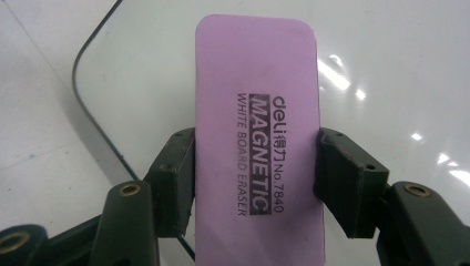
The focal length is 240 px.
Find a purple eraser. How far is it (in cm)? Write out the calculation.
Position in the image: (259, 207)
Opposite edges: (196, 140), (315, 140)
Size in pixels = 315 - 196 = 119 px
True size ≈ 4.4 cm
Distance = focal length · true size / size in pixels = 240 · 4.4 / 119 = 8.9 cm
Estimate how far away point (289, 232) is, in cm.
8.6
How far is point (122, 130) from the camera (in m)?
0.15
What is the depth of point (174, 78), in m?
0.15
